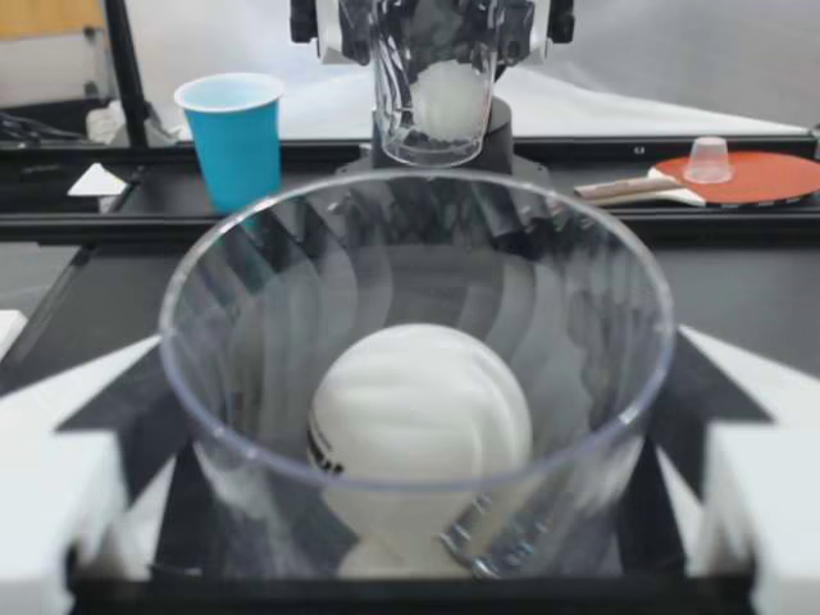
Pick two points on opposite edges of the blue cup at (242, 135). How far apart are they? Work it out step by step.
Actual span ≈ 7.3 cm
Edge pixels: (198, 152), (277, 123)
Span in pixels = √((277 − 198)² + (152 − 123)²) = 84 px
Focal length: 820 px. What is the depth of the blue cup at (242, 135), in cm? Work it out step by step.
Distance = focal length × actual span ÷ span in pixels = 820 × 7.3 ÷ 84 = 71.3 cm
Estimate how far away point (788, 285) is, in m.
0.642
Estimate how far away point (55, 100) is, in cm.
219.9
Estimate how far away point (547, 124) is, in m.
0.920
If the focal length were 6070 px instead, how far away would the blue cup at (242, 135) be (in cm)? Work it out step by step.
Distance = focal length × actual span ÷ span in pixels = 6070 × 7.3 ÷ 84 = 527.5 cm
